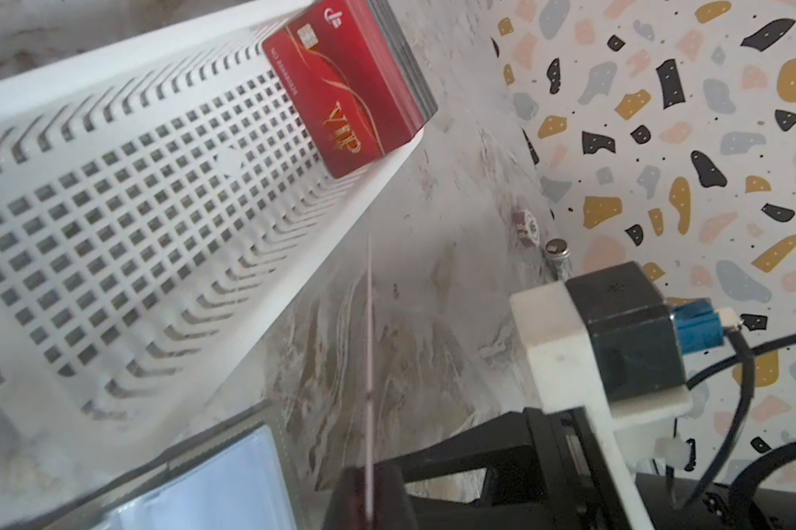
- Please tell me the depth of the red VIP credit card as seen from the camera. In meters, please. Reply in plain English.
- 0.289 m, roughly.
- 0.04 m wide hole, the red VIP credit card pass or not
- nope
- What is the direct line distance between the red VIP credit card near (347,75) and the white basket near (113,205) in meters? Reply in plain English.
- I get 0.138 m.
